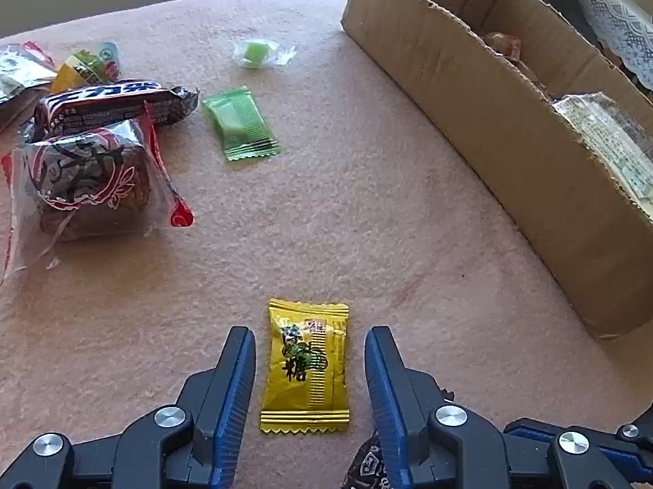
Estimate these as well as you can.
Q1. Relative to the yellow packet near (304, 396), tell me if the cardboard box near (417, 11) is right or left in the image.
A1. right

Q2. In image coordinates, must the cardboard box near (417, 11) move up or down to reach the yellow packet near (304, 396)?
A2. down

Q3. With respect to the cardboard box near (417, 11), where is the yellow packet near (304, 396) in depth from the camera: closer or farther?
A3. closer

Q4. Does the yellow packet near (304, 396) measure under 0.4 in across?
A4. No

